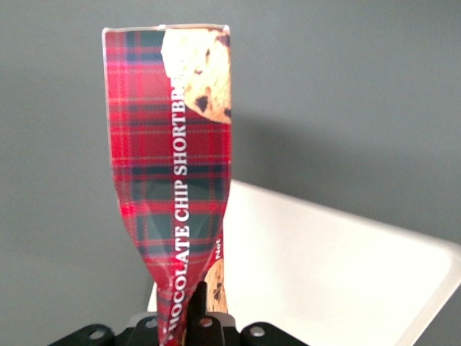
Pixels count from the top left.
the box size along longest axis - 10.3 cm
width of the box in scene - 3.6 cm
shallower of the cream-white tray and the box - the box
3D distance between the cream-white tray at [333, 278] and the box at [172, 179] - 38.6 cm
